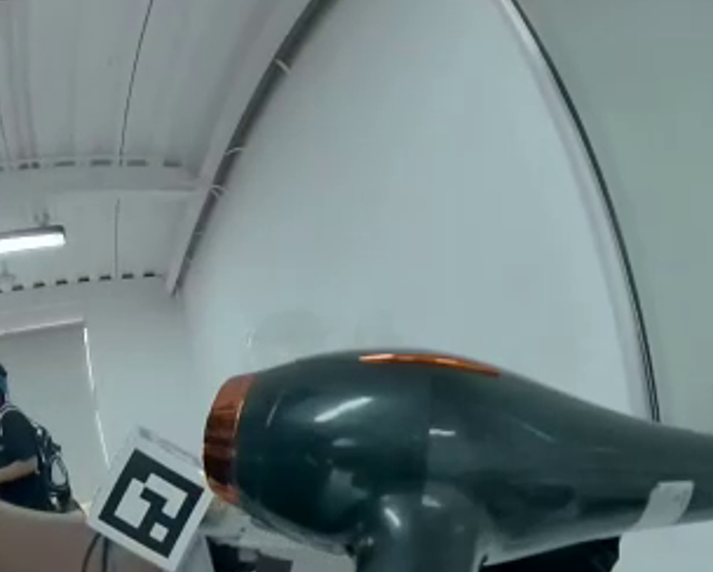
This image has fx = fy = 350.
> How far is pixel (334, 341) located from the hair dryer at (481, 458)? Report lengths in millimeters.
1345
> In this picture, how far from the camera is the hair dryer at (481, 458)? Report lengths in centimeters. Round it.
7
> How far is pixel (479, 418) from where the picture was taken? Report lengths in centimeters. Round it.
8
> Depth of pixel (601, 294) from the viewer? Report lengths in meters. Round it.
0.63
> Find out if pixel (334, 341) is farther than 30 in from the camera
Yes
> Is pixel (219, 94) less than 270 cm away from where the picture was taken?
Yes
